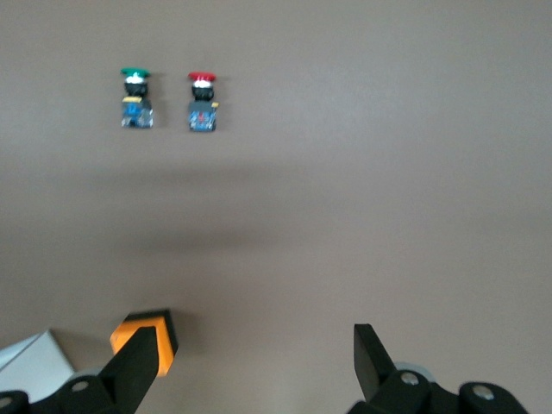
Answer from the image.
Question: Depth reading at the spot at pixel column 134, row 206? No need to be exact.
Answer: The camera is 53 cm from the spot at pixel column 134, row 206.

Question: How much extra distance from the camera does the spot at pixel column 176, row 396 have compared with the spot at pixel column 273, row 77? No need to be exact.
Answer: Roughly 12 cm.

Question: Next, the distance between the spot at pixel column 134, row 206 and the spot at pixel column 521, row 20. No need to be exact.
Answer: It's about 63 cm.

